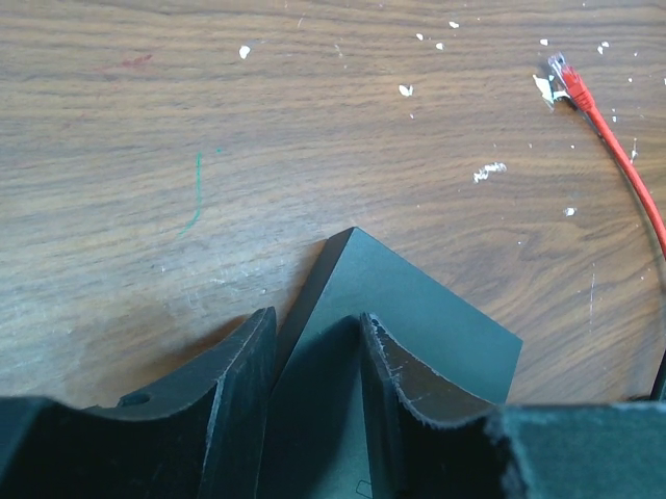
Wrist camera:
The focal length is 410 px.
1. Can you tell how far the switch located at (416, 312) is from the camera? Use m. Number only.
0.160
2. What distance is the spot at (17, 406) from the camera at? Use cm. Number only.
3.3
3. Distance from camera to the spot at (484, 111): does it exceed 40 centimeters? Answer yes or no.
No
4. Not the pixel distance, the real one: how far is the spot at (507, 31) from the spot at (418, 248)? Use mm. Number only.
165
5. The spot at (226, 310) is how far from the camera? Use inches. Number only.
6.2
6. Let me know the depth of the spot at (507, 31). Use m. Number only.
0.256
